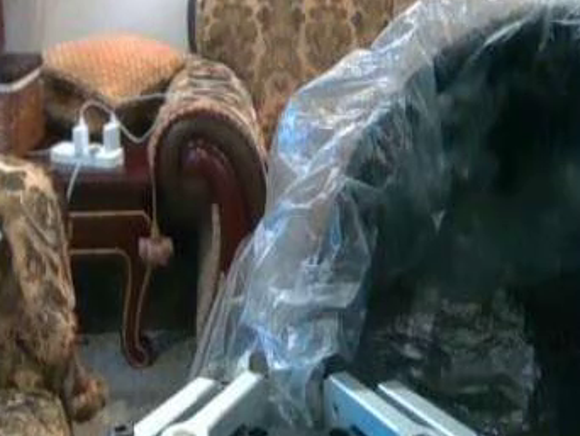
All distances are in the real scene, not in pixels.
distance from point x=568, y=245 to point x=211, y=65 is roughly 1.84 m
The vector from point x=114, y=206 to point x=51, y=43 has a length of 0.95 m.
In camera coordinates, point x=33, y=146 has a depth of 1.67 m.
Depth comparison of point x=114, y=206 and point x=568, y=245: the farther is point x=114, y=206.
Between point x=31, y=245 and point x=211, y=65, the nearer to the camera turns out to be point x=31, y=245.
Going straight from point x=31, y=245 to point x=33, y=146 covers 0.82 m.
